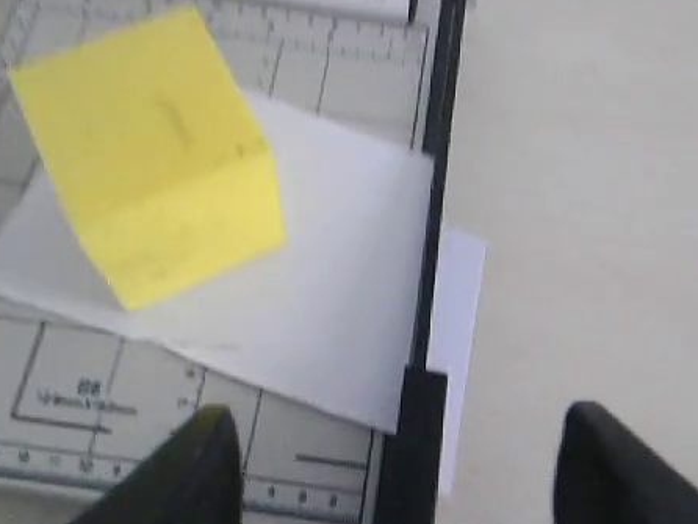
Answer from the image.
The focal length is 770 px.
1. what depth is the point at (534, 496) at
~292 mm
2. what depth is the point at (224, 380) at
~273 mm
3. what depth is the point at (39, 291) at
~286 mm
4. what depth is the point at (161, 352) at
~277 mm
